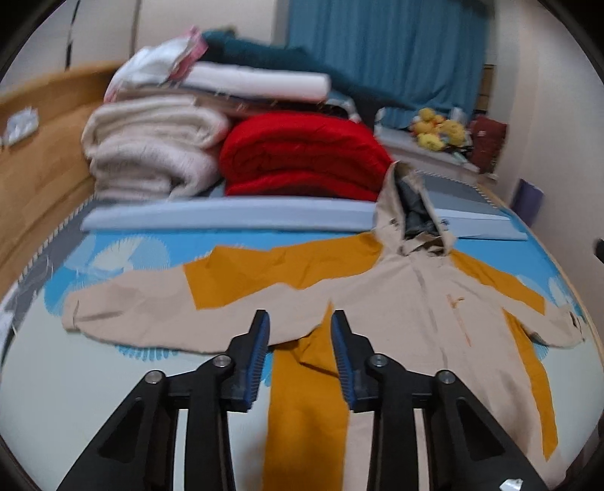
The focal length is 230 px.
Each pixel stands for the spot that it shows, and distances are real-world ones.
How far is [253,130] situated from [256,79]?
208 mm

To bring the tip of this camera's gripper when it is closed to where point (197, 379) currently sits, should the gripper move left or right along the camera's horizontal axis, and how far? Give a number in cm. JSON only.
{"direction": "left", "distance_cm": 3.6}

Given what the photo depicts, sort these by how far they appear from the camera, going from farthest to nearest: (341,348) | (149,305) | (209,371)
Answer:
(149,305) → (341,348) → (209,371)

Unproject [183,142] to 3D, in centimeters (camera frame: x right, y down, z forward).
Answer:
(-36.0, -34.9, 58.5)

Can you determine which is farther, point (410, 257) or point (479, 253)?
point (479, 253)

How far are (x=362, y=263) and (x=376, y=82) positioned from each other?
1.63 m

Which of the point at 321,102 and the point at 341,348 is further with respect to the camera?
the point at 321,102

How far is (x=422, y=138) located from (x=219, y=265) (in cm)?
121.8

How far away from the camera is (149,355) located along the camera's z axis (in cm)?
29.8

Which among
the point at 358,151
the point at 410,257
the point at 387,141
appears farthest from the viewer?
the point at 387,141

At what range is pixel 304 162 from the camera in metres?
0.63

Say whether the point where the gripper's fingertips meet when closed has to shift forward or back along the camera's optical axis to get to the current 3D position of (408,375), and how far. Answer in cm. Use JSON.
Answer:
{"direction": "back", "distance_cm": 5.9}

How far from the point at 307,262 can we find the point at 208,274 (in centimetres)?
20.5

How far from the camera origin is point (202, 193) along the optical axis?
697 millimetres

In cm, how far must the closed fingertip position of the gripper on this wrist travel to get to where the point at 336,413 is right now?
22.6

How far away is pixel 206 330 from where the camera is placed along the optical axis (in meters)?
0.35

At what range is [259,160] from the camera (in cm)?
61.6

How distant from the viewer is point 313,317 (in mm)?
357

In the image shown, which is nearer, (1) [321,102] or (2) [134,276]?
(2) [134,276]

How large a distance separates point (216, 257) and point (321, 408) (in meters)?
0.34

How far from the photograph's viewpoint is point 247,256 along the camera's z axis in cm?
45.1

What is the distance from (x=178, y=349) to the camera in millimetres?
318

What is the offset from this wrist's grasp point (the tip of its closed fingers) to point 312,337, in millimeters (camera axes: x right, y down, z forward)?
(18, 88, 205)

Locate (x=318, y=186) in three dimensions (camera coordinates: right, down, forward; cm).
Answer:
(5.4, -21.3, 68.1)

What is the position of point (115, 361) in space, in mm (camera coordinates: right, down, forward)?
(-317, 179, 271)

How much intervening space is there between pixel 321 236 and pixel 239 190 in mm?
293

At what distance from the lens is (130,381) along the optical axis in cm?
25.5
